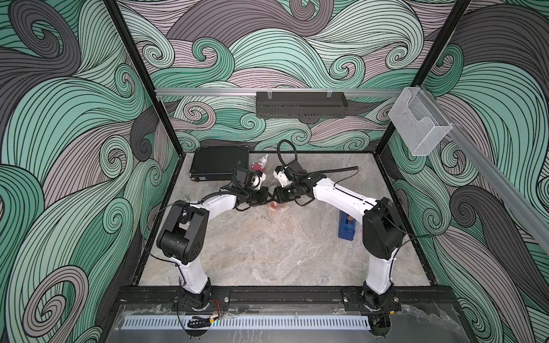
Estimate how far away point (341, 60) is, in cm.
88.1
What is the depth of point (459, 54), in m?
0.743
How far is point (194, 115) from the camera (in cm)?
109.2
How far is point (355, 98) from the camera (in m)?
1.019
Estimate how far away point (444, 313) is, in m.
0.709
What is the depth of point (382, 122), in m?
1.122
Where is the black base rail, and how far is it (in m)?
(129, 299), 0.761 m
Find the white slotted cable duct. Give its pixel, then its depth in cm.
(129, 322), 70.9 cm
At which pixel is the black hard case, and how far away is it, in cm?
(207, 164), 116.3 cm
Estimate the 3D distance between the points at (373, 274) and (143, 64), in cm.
115.7
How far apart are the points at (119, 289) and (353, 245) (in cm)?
92.9
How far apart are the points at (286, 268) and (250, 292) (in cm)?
15.9
